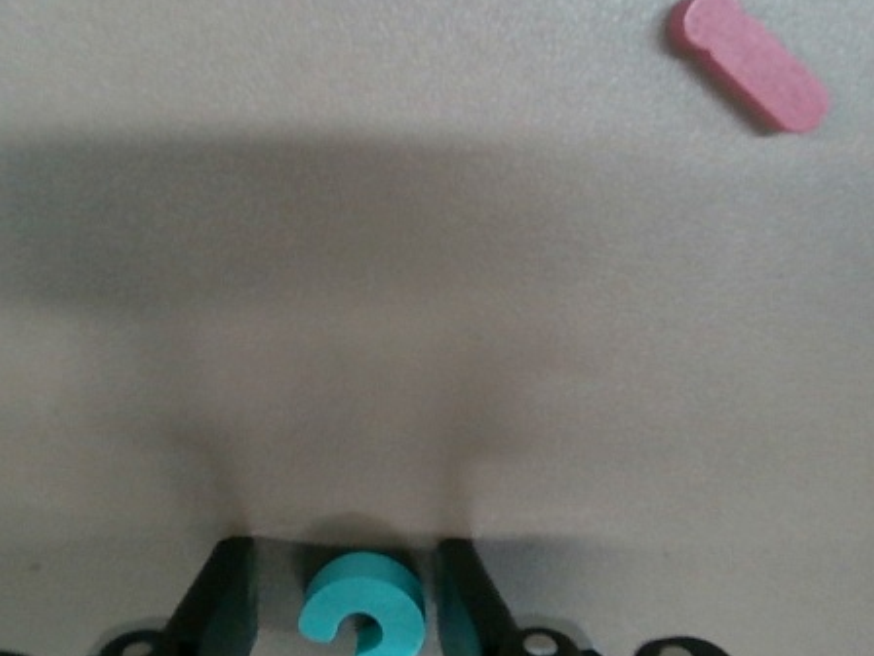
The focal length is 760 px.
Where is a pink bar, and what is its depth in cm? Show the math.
Location: (752, 61)
Opposite edges: (679, 1), (814, 127)
Size in pixels = √((814 - 679)² + (127 - 1)²) = 185 px
Real size ≈ 3.1 cm
Depth = focal length × real size / size in pixels = 760 × 3.1 / 185 = 12.7 cm
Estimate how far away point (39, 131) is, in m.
0.13
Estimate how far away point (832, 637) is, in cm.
15.5
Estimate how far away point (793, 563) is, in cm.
15.0
